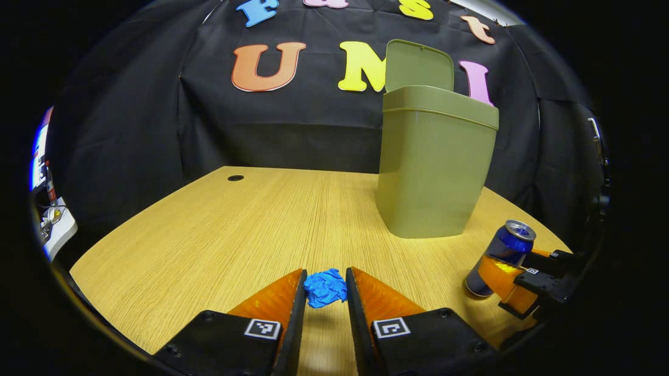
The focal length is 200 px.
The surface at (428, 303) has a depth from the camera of 6.8 inches.
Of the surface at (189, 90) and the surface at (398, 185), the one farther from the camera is the surface at (189, 90).
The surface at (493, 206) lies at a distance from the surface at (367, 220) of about 17.8 inches.
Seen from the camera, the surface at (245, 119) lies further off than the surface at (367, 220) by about 10.9 inches.
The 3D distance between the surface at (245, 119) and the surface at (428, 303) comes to 31.5 inches.
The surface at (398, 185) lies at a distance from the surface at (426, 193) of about 1.9 inches.
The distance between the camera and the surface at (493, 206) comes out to 18.3 inches.
